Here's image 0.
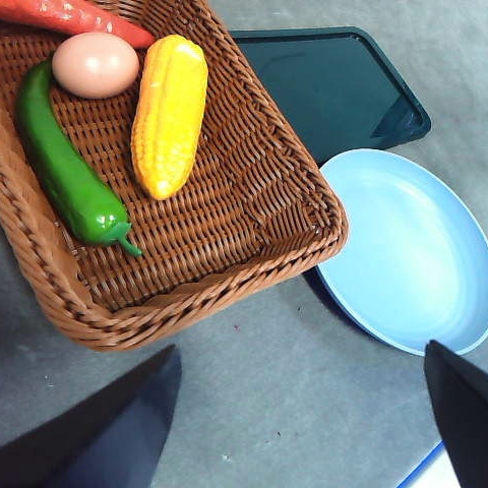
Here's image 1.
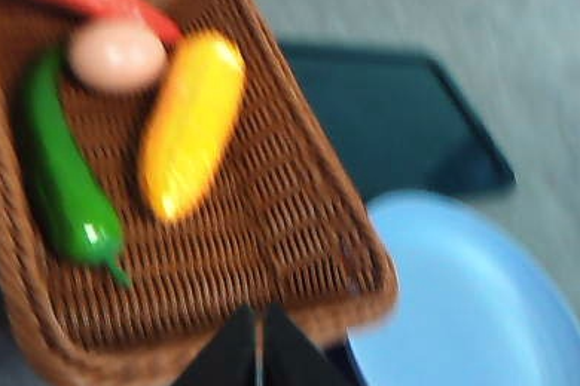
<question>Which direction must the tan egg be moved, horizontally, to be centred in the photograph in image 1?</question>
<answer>right</answer>
